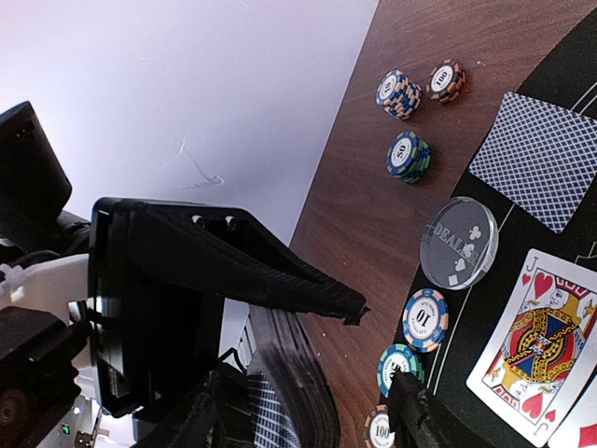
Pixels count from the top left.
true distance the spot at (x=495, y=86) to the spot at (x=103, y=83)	53 centimetres
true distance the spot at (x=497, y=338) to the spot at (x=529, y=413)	5 centimetres
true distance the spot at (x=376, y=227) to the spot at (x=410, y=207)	5 centimetres
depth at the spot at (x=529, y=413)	11 centimetres
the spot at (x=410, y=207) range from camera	25 centimetres
